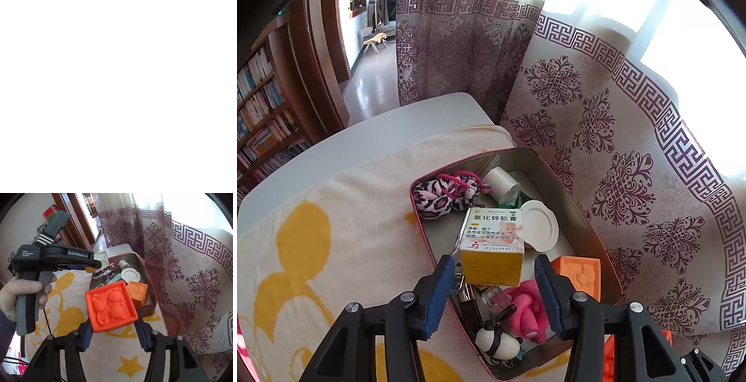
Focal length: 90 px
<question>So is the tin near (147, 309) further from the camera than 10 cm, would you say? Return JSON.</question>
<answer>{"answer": true}</answer>
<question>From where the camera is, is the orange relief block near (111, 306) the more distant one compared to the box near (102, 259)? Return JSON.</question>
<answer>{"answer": false}</answer>
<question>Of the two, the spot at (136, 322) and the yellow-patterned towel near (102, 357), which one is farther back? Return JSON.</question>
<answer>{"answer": "yellow-patterned towel near (102, 357)"}</answer>
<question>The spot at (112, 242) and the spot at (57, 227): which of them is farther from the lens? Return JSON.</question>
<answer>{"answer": "spot at (112, 242)"}</answer>
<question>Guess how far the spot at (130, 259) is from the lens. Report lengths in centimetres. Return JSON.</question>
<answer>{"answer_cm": 35.3}</answer>
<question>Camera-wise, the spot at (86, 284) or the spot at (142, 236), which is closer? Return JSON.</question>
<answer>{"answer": "spot at (86, 284)"}</answer>
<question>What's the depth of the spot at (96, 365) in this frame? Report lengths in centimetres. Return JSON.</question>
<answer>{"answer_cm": 17.3}</answer>
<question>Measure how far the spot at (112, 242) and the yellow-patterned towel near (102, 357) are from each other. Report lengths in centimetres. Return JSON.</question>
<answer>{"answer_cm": 64.6}</answer>
